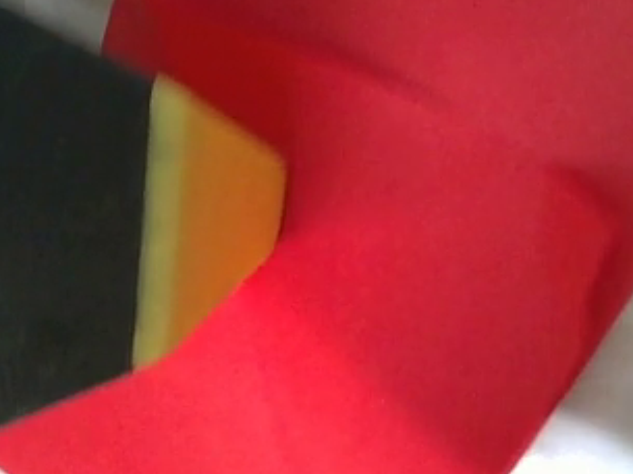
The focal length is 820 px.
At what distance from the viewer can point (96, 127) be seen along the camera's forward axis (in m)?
0.09

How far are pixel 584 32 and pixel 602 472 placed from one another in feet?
0.19

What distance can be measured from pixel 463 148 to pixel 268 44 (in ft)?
0.11

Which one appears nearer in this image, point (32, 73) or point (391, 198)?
point (32, 73)

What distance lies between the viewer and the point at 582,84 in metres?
0.11

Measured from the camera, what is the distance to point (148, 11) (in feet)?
0.45

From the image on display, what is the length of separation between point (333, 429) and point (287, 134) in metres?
0.05

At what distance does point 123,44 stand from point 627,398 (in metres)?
0.10

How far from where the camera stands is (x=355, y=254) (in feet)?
0.41

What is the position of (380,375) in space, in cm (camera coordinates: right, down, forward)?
(1.0, 2.2, 12.7)

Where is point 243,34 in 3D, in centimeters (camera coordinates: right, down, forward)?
(-1.2, -3.1, 12.9)

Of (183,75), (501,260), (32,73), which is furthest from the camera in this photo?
(183,75)

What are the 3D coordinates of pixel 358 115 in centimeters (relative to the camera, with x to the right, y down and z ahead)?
(0.6, -1.8, 12.2)

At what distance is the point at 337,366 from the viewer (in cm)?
13.1

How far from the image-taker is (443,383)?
12.2 cm

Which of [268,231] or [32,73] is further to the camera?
[268,231]

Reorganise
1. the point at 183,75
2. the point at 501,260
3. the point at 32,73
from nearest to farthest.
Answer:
the point at 32,73, the point at 501,260, the point at 183,75

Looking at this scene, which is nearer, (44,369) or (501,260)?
(44,369)

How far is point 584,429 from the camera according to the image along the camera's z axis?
114 millimetres

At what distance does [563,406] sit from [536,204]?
0.03m

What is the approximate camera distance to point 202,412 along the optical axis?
146mm

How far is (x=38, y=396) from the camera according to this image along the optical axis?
86 mm

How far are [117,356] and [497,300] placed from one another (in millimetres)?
54
